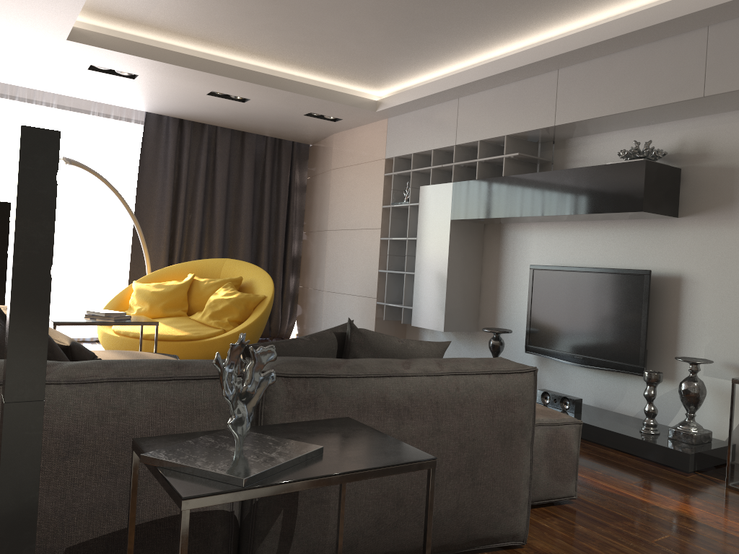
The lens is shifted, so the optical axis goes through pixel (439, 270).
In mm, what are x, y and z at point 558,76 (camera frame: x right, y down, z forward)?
(849, -1374, 4496)

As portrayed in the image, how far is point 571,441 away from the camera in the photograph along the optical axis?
9.32 feet

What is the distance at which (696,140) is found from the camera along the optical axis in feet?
13.3

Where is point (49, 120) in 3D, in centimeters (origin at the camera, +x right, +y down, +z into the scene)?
(-401, -154, 653)

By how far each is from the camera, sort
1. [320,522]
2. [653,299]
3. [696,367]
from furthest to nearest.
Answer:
1. [653,299]
2. [696,367]
3. [320,522]

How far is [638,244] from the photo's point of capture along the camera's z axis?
4350mm

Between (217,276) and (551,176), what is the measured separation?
3.38 m

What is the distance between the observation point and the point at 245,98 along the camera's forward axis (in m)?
6.06

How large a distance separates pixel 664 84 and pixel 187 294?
431 centimetres

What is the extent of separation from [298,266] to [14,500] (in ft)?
22.8

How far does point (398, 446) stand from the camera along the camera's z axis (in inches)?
64.3

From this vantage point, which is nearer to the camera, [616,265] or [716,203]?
[716,203]

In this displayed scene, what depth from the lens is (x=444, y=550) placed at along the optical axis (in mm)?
2235

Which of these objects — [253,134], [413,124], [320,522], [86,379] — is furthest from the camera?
[253,134]

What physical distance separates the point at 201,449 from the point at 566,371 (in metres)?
3.70

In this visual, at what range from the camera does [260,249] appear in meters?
7.83

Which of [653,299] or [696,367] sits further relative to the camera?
[653,299]

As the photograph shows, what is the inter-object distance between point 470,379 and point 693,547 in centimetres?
114

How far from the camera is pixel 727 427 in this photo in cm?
378

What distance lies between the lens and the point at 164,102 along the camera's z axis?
6.27 metres

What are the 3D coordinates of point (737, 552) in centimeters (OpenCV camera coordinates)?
(116, 109, 246)

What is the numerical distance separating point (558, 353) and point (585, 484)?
1594mm

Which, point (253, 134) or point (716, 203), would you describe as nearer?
point (716, 203)
